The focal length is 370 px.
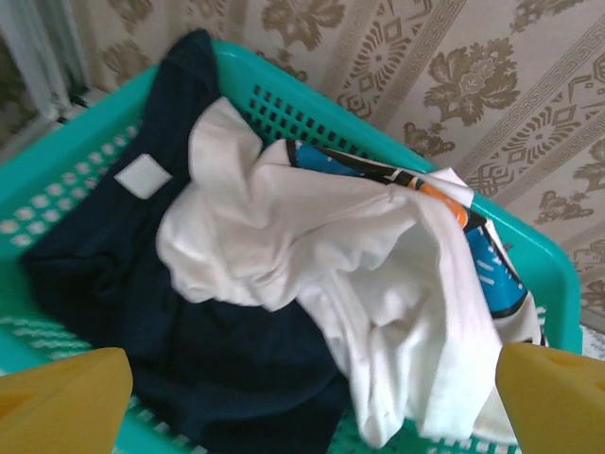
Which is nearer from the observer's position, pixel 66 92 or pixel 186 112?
pixel 186 112

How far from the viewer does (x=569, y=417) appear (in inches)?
2.74

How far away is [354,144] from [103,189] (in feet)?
0.613

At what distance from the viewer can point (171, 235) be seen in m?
0.245

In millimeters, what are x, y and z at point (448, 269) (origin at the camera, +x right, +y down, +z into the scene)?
(71, 21, 183)

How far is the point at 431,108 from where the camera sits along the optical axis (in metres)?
0.298

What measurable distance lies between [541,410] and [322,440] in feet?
0.647

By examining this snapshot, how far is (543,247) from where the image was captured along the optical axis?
28.6 centimetres

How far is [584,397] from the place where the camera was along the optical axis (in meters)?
0.066

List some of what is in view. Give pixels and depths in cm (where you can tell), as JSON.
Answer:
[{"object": "teal mesh basket", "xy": [534, 260]}, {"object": "crumpled cream-white t-shirt", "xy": [331, 255], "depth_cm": 20.8}, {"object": "dark navy t-shirt", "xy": [189, 369], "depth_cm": 21.2}]

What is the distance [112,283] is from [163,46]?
0.729 ft

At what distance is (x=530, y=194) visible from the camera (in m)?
0.333

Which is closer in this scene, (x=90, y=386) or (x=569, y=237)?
(x=90, y=386)

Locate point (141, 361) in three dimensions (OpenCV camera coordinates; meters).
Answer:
(-0.091, 0.074, 0.201)

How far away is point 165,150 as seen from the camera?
0.245 metres

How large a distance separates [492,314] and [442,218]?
0.307ft

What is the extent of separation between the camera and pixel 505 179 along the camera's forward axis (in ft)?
1.078

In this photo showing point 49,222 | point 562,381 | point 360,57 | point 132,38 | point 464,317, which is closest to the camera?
point 562,381
